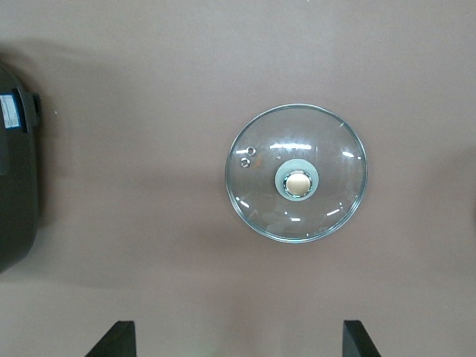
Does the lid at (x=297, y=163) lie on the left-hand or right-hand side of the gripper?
Right.
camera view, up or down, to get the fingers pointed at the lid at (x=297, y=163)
Up.
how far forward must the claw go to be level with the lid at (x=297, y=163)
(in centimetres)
42.6 cm.
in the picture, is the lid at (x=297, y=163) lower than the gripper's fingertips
No.
